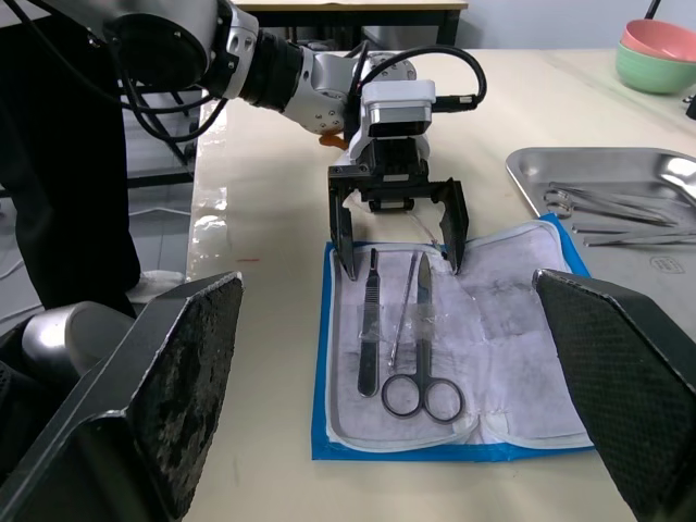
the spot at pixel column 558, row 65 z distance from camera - 708 millimetres
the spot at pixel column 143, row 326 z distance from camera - 67 millimetres
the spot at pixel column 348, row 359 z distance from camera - 250 millimetres
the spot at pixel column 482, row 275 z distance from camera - 299 millimetres
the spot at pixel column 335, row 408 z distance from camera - 227 millimetres
